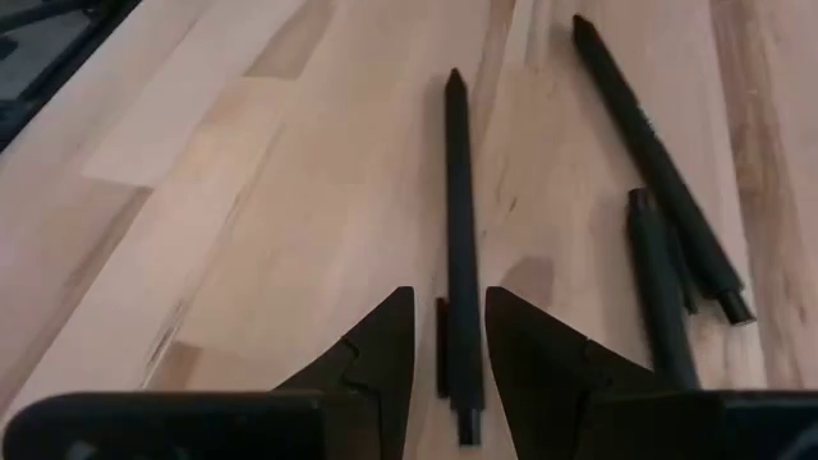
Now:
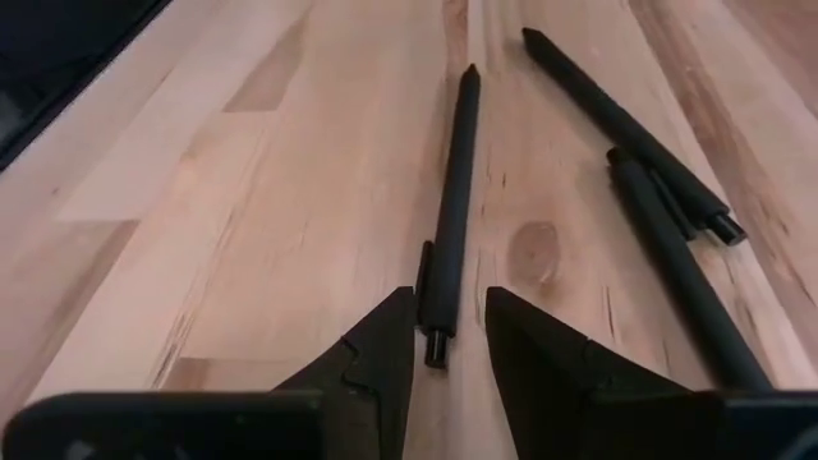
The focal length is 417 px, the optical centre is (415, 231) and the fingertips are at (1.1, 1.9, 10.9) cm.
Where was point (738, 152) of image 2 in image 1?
[780, 211]
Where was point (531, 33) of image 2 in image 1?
[581, 24]
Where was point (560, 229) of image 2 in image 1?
[558, 270]
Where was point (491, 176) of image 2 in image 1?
[500, 198]
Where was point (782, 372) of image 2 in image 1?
out of view
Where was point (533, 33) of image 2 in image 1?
[584, 25]
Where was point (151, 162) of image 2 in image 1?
[170, 124]
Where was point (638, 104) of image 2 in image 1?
[681, 130]
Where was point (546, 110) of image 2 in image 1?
[579, 123]
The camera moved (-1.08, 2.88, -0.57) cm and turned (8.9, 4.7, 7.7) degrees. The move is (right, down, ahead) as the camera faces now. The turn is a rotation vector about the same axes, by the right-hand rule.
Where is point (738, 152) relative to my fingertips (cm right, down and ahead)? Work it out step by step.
In image 1: (780, 211)
Lens distortion: small
Without the rotation = (780, 211) rotated by (-8.9, -4.7, -7.7) degrees = (721, 232)
Parallax in y = 232 - 152 = 80 px
Pixels from centre = 232 - 231 = 1 px
Depth = (focal length × move down - pixels from centre × move ahead) / parallax = (417 × 2.88 - 1 × (-0.57)) / 80 = (1200.96 - (-0.57)) / 80 = 1201.53 / 80 = 15.0 cm
Right of the camera ≈ 11.8 cm
Down from the camera ≈ -2.9 cm
From the fingertips = (right, down, depth) - fingertips = (11.8, -2.9, 15.0) - (1.1, 1.9, 10.9) = (10.7, -4.8, 4.1) cm
Between the fingers? no
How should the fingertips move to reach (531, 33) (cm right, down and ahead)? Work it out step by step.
In image 1: (581, 24)
Lens distortion: small
Without the rotation = (581, 24) rotated by (-8.9, -4.7, -7.7) degrees = (511, 87)
Parallax in y = 87 - 33 = 54 px
Pixels from centre = 87 - 231 = -144 px
Depth = (focal length × move down - pixels from centre × move ahead) / parallax = (417 × 2.88 - (-144) × (-0.57)) / 54 = (1200.96 - 82.08) / 54 = 1118.88 / 54 = 20.7 cm
Right of the camera = (x - centre x) × depth / focal length = (531 - 415) × 20.7 / 417 = 5.8 cm
Down from the camera = (y - centre y) × depth / focal length = (33 - 231) × 20.7 / 417 = -9.8 cm
From the fingertips = (right, down, depth) - fingertips = (5.8, -9.8, 20.7) - (1.1, 1.9, 10.9) = (4.7, -11.7, 9.8) cm
Between the fingers? no
